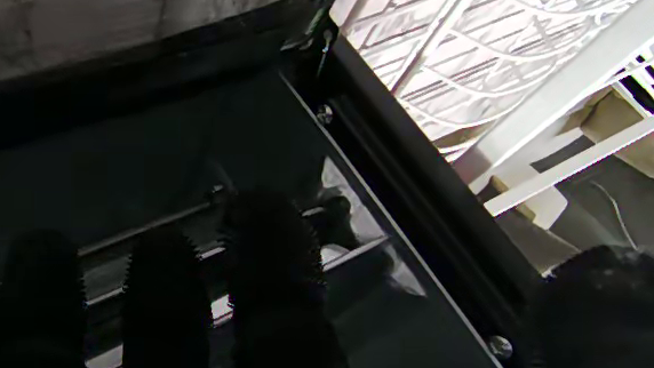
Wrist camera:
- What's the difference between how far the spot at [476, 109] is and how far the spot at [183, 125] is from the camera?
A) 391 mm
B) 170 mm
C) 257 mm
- A
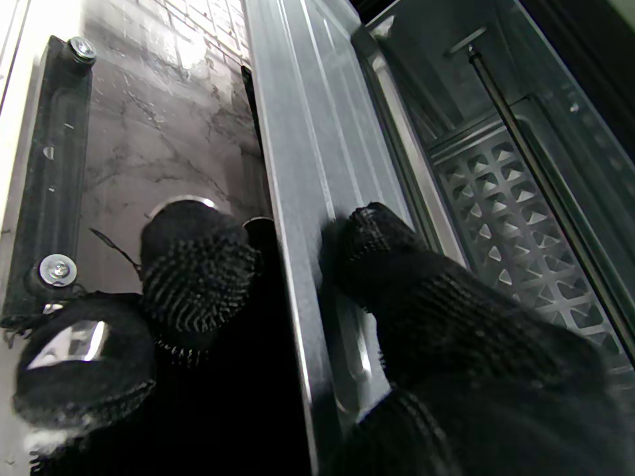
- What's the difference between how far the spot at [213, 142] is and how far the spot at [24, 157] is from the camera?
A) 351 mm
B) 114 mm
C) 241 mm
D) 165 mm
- B
